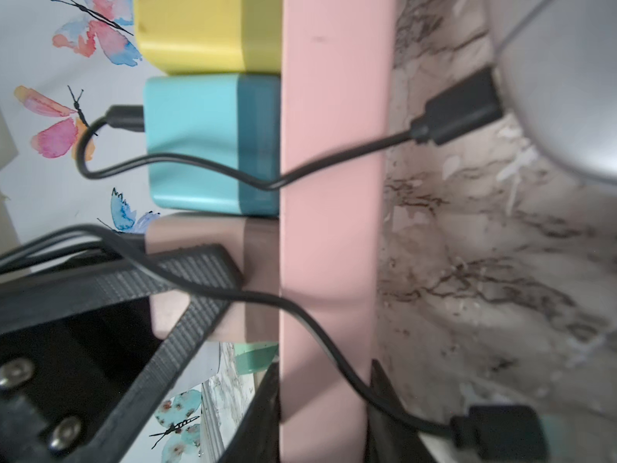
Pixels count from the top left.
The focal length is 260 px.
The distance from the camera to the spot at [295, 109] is 62 mm.
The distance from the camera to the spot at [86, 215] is 460 mm.
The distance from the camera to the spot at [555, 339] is 60 mm.
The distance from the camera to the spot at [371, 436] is 78 mm.
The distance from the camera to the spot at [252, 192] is 82 mm.
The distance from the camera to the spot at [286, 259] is 70 mm.
